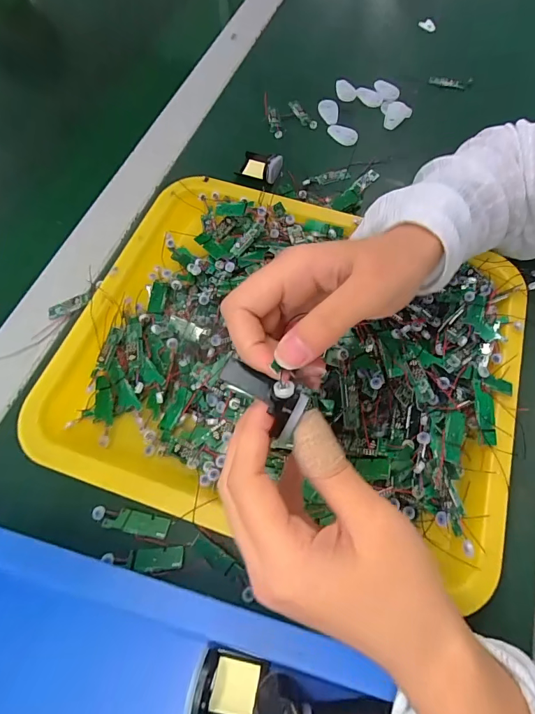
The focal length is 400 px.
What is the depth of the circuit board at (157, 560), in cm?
26.4
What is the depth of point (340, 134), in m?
0.447
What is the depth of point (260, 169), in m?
0.412
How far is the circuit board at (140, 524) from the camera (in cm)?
27.3
